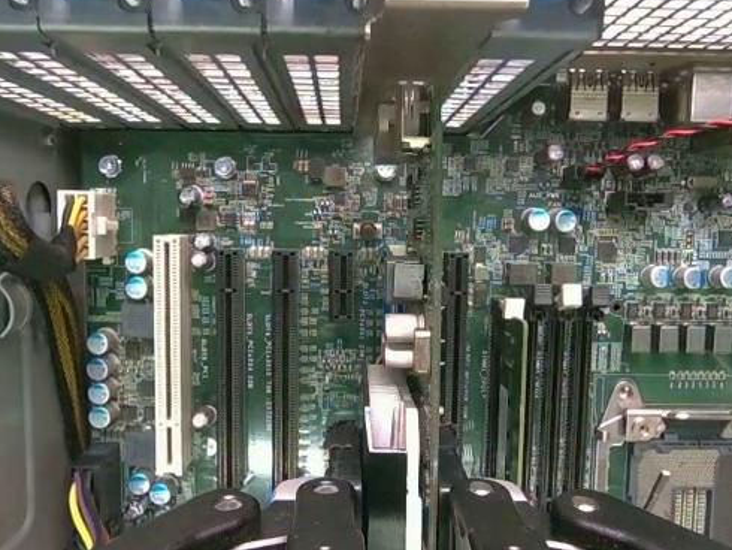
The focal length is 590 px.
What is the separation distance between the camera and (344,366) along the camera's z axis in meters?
0.22

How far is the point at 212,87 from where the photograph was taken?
0.15 metres

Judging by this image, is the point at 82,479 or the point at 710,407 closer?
the point at 82,479

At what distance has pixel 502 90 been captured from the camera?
15.0 centimetres

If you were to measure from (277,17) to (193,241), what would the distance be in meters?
0.12

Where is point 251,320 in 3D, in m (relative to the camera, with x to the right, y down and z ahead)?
(-0.043, 0.017, 0.219)

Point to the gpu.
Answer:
(396,444)

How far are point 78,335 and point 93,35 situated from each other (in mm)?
132

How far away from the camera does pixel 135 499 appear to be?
0.22 metres

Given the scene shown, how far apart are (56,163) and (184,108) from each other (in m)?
0.06

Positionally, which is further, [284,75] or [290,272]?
[290,272]

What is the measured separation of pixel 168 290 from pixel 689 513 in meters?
0.22

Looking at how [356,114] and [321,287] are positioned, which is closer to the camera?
[356,114]

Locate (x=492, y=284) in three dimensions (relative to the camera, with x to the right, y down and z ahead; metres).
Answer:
(0.047, 0.004, 0.221)

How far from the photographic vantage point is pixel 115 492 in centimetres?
21.4

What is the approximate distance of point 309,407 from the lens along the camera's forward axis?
222 millimetres

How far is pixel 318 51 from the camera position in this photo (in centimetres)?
11.8

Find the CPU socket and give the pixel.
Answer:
[695, 459]

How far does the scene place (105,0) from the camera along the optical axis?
0.10m
